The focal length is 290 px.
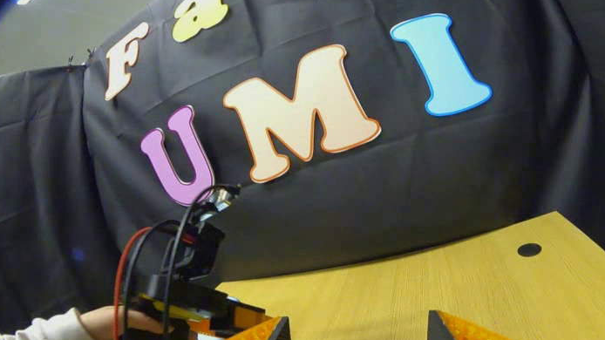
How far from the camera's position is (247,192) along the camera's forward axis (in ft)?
2.632

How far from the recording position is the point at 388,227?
699mm

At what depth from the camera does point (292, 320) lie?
0.592 metres

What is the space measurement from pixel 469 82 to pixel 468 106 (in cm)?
7.5

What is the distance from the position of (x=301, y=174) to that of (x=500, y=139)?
0.530 metres

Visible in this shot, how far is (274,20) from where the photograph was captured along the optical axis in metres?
0.764

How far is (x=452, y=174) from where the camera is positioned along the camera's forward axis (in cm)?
62.4

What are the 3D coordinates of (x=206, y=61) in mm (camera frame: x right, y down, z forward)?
(-333, -412, 844)

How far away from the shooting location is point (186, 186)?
2.856 feet

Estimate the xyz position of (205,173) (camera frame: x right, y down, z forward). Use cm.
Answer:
(-29.8, 0.4, 82.7)

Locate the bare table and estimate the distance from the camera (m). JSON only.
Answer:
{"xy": [407, 296], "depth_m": 0.517}

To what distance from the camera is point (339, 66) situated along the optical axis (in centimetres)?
70.5

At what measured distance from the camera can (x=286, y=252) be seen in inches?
31.88

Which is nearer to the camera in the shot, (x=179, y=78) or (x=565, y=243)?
(x=565, y=243)

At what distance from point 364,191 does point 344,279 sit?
275mm

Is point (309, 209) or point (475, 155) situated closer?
point (475, 155)

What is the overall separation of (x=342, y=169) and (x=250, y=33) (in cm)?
56.8

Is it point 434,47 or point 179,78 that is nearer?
point 434,47
